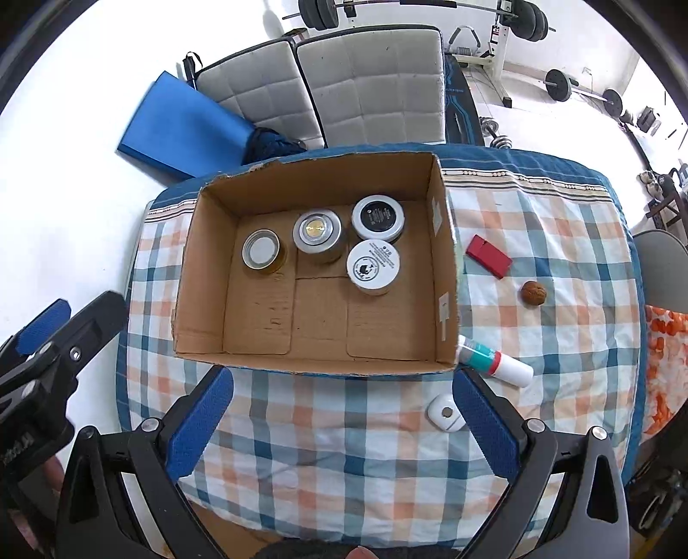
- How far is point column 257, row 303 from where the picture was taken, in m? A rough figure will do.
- About 0.38 meters from the camera.
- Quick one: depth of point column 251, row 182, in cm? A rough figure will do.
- Depth: 33 centimeters.
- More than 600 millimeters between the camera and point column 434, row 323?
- no
